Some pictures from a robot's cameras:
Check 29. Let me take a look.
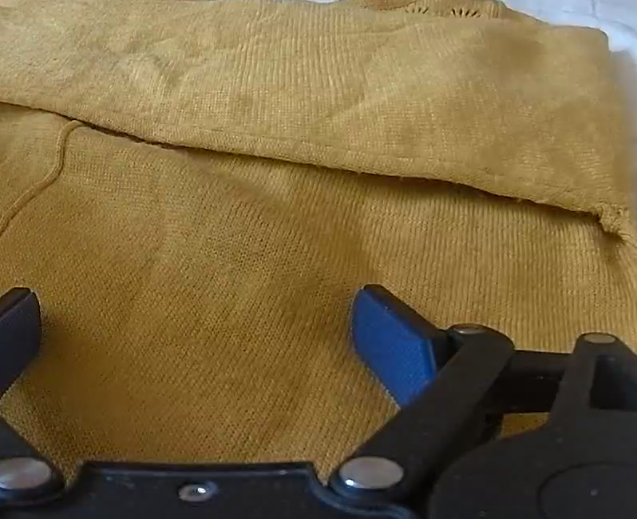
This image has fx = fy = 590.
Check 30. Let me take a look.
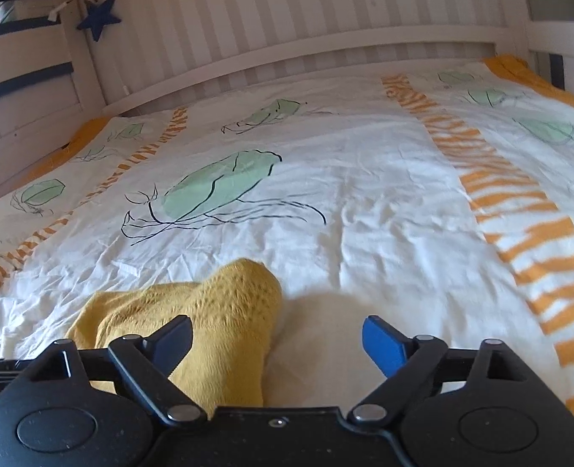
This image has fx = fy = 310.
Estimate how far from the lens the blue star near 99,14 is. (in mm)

993 millimetres

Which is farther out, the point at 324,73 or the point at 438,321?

the point at 324,73

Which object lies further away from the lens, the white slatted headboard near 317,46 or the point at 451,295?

the white slatted headboard near 317,46

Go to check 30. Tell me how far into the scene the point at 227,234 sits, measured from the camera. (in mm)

359 millimetres

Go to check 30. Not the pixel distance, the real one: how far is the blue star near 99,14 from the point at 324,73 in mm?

1077 millimetres

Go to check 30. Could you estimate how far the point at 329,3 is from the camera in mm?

939 millimetres

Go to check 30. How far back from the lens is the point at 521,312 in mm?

159 millimetres

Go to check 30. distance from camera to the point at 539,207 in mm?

231 millimetres

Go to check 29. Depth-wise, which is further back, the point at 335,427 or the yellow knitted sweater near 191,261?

the yellow knitted sweater near 191,261

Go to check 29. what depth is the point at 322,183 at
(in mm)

175 millimetres

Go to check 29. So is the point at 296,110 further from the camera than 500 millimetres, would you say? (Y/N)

N

